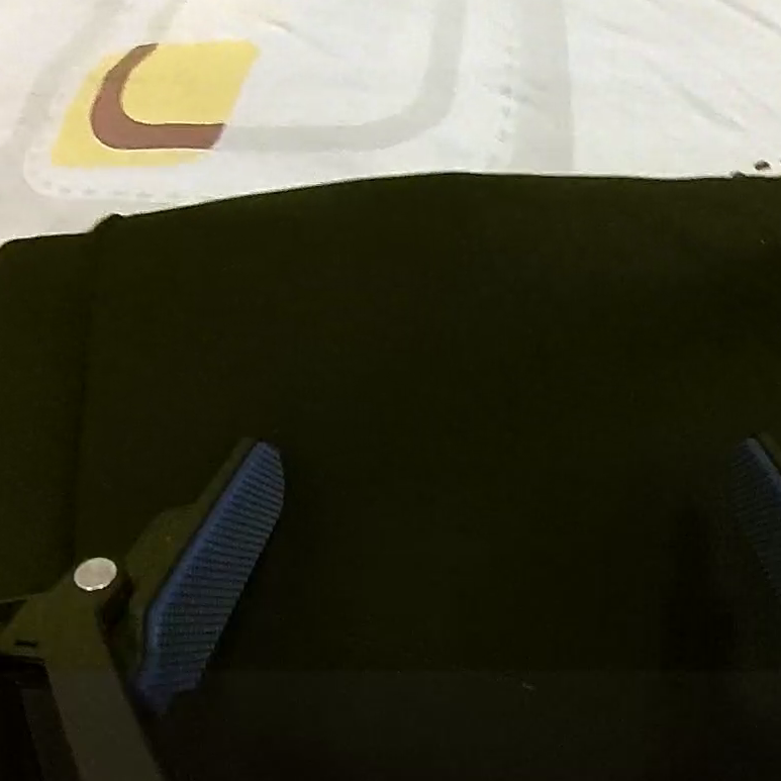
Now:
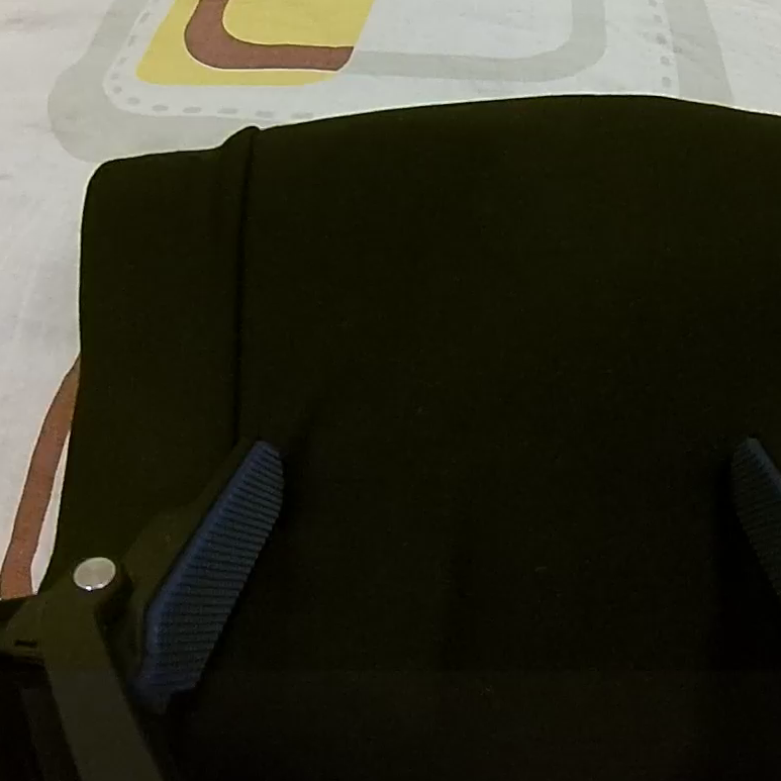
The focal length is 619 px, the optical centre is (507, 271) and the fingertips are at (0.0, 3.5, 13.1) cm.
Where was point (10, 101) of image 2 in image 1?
out of view
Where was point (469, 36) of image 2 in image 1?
[325, 104]
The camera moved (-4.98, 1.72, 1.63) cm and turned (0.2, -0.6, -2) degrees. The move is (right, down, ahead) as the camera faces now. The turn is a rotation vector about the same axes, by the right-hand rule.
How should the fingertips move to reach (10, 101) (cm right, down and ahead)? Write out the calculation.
Match in image 1: out of view, so can't triangulate
Depth ≈ 17.4 cm
Right of the camera ≈ -19.1 cm
Down from the camera ≈ -6.5 cm
Offset = (right, down, depth) − fingertips = (-19.1, -6.5, 17.4) − (0.0, 3.5, 13.1) = (-19.1, -10.0, 4.3) cm
If I closed now, would that point be between the fingertips? no
